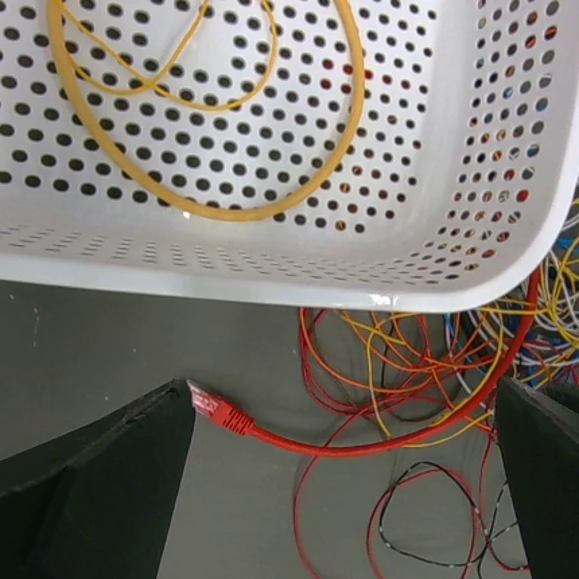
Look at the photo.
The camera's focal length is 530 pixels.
### What side-to-side motion aligns the claw with the white basket @ (446, 202)?
[A] 6.1cm to the right
[B] 6.1cm to the left
A

### Given the gripper's current pointing direction, how far ahead of the fingertips is the white basket @ (446, 202)?
[A] 17.5cm
[B] 11.6cm
[C] 7.7cm
[D] 26.4cm
A

